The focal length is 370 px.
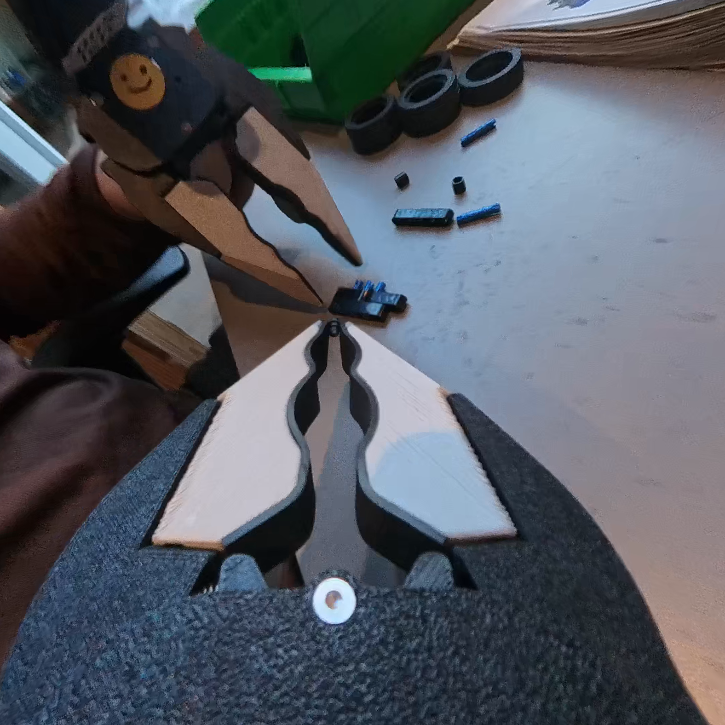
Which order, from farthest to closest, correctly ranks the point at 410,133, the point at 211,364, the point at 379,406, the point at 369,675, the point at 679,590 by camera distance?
the point at 211,364 > the point at 410,133 > the point at 679,590 > the point at 379,406 > the point at 369,675

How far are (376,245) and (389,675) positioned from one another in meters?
0.23

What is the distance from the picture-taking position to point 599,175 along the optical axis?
0.665 feet

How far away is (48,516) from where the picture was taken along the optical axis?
17.7 cm

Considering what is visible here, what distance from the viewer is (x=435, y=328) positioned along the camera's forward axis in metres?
0.20

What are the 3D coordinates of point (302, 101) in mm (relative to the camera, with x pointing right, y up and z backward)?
(-54, 231, -326)

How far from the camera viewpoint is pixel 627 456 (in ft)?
0.45

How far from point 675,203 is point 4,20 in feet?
22.45

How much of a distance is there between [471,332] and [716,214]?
0.11 meters

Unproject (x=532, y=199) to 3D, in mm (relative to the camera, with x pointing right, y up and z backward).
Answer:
(92, 90, -212)

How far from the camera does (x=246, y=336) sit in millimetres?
253

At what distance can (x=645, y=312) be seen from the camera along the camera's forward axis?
0.525ft

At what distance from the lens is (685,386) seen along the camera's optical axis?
0.14 meters

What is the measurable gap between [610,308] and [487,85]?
19.1 cm

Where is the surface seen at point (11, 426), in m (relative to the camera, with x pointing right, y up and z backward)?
(-0.210, -0.038, -0.207)

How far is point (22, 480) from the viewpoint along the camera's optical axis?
0.595ft

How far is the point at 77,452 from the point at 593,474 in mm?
259

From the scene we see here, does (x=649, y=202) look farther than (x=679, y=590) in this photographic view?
Yes

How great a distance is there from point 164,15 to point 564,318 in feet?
2.82

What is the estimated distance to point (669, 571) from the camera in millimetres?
120

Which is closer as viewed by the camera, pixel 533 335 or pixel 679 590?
pixel 679 590

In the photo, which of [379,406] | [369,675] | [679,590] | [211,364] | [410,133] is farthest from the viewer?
[211,364]

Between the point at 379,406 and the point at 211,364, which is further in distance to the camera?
the point at 211,364
